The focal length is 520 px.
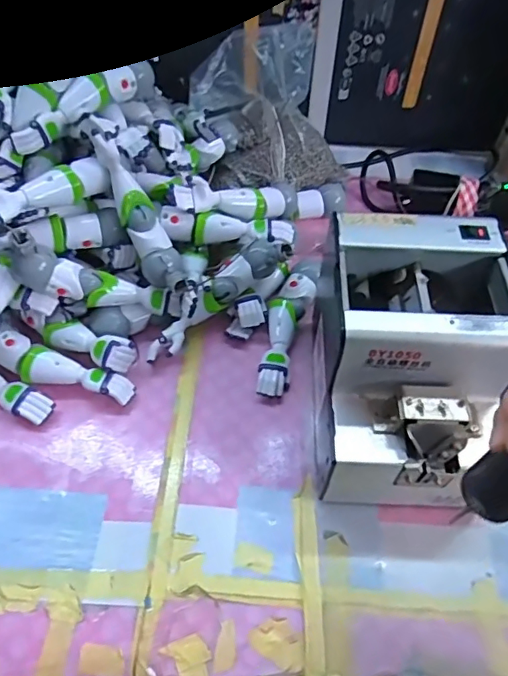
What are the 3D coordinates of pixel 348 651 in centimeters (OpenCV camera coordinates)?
(6.4, 21.2, 35.5)

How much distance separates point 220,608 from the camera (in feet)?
1.192

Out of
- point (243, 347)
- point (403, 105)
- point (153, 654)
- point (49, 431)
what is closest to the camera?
point (153, 654)

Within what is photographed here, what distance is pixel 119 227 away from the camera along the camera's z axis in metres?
0.471

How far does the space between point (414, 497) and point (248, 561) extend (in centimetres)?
13.7

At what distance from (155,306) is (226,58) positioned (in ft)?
1.004

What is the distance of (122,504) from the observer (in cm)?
41.0

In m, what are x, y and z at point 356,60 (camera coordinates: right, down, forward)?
(0.118, -0.322, 0.607)

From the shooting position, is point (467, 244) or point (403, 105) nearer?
point (467, 244)

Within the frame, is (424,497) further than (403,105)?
No

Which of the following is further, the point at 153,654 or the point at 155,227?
the point at 155,227

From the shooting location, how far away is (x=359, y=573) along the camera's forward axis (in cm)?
38.4

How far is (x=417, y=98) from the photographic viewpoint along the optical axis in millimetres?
642

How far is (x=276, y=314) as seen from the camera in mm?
488

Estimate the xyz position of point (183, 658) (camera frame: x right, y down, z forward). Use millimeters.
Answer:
(-46, 213, 347)

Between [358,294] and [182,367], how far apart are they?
0.170 m

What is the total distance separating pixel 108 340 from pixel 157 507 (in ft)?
0.475

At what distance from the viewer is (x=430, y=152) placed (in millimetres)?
681

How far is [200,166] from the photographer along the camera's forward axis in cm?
57.6

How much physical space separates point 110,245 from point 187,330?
10.3 cm

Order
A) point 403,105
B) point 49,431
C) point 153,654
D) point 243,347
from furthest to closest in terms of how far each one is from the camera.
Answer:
point 403,105 > point 243,347 > point 49,431 > point 153,654

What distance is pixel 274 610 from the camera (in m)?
0.368

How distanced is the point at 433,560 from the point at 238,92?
0.531 meters
